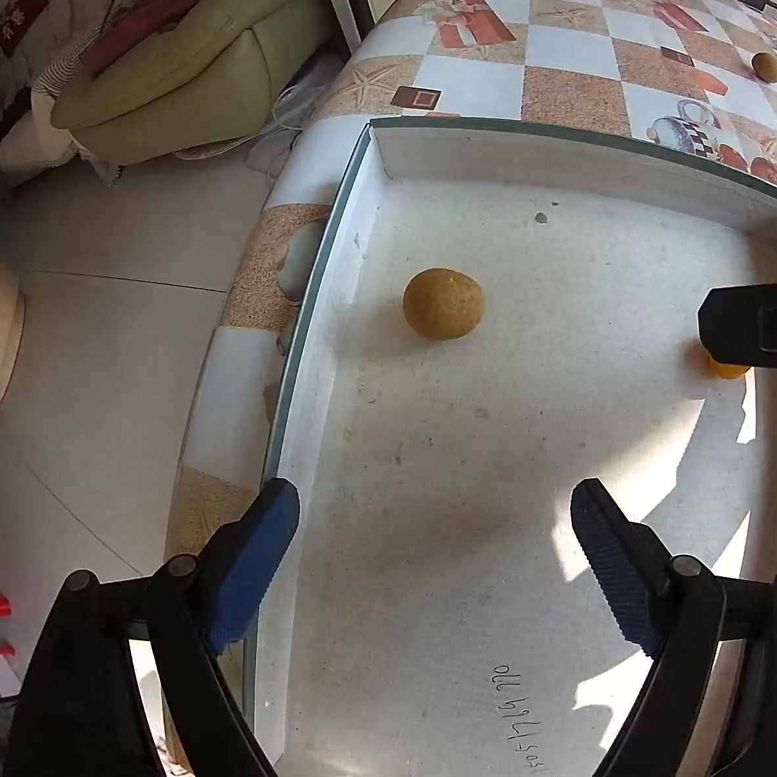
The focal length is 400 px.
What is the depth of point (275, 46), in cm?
63.4
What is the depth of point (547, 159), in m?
0.149
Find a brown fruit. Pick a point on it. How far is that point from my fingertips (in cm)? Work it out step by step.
Where the fingertips would meet: pixel (433, 478), depth: about 13.1 cm
Brown fruit: pixel (444, 314), depth: about 12.9 cm
Forward = object depth - fingertip depth = 12.9 - 13.1 = -0.2 cm
Right of the fingertips: about 0.4 cm
Down from the fingertips: about -5.4 cm
Total distance = sqrt(forward^2 + right^2 + down^2) = sqrt((-0.2)^2 + 0.4^2 + (-5.4)^2) = 5.4 cm
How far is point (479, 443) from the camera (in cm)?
14.0
